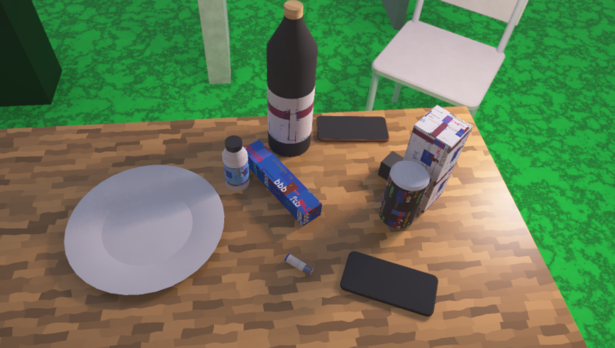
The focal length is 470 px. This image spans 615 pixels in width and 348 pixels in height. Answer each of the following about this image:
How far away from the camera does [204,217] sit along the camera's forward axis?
2.721 feet

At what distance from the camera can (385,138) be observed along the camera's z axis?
0.982 metres

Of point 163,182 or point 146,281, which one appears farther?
point 163,182

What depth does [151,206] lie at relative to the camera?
0.847m

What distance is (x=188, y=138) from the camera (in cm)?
96.4

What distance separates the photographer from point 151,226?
0.819 m

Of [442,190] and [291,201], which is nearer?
[291,201]

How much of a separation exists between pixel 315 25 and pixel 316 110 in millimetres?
754

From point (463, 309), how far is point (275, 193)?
382 millimetres

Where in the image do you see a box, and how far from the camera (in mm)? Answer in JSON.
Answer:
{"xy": [437, 148], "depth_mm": 754}

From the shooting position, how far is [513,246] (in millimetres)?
837

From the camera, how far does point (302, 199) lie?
834mm

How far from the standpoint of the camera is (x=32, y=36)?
6.847 ft

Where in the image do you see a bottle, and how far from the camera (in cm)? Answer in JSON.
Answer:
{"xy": [236, 164], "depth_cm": 82.4}

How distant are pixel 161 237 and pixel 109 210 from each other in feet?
0.378

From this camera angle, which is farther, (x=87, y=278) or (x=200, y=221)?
(x=200, y=221)

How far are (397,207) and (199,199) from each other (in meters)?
0.358

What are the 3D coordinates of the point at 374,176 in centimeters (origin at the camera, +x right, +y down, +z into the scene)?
(13.3, 0.5, 92.5)

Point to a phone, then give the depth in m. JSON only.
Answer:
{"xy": [352, 129], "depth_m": 0.994}

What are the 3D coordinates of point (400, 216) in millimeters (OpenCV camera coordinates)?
(162, 74, 812)
